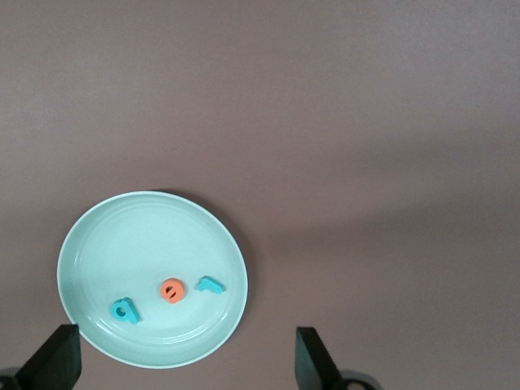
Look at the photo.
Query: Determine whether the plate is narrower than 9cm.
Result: No.
